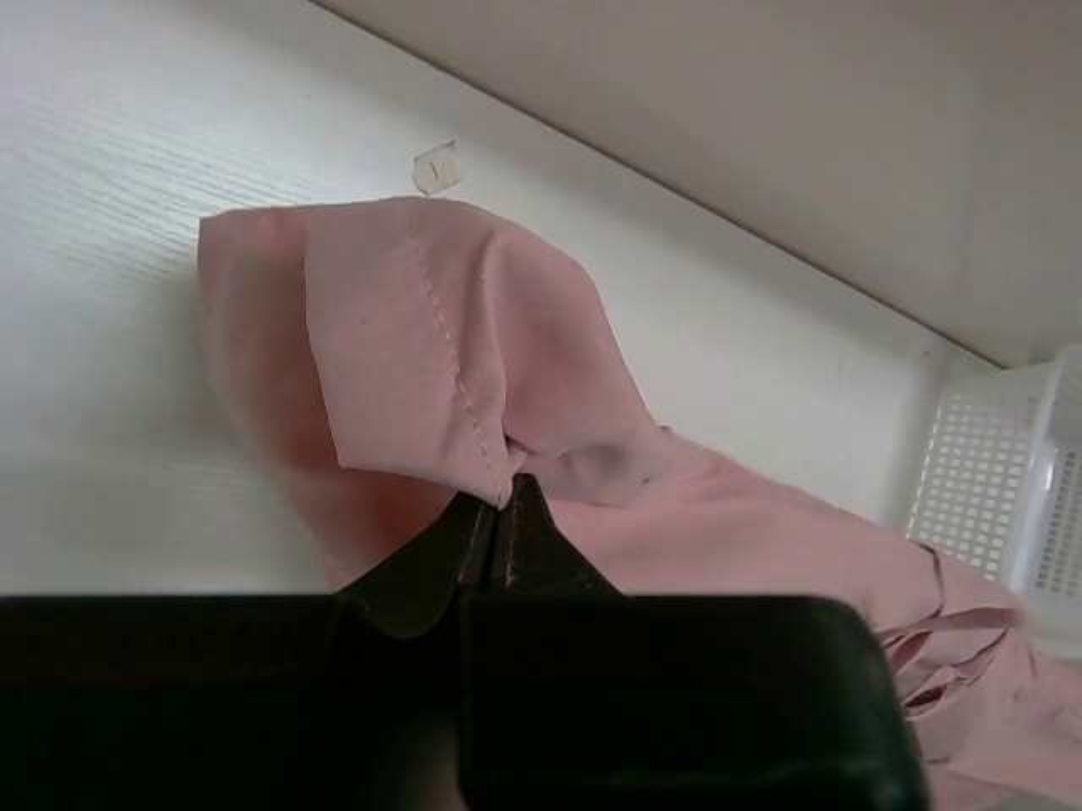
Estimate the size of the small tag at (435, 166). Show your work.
Physical size ≈ 2.2 cm
Opposite edges: (428, 150), (446, 190)
Size in pixels = sqrt((446 - 428)^2 + (190 - 150)^2) = 44 px
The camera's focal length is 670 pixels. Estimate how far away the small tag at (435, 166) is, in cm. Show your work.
Depth = focal length * physical size / size in pixels = 670 * 2.2 / 44 = 33.5 cm
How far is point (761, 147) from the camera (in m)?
0.353
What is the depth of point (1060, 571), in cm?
75.2
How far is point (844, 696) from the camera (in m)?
0.031
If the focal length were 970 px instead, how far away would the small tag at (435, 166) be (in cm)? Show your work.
Depth = focal length * physical size / size in pixels = 970 * 2.2 / 44 = 48.5 cm
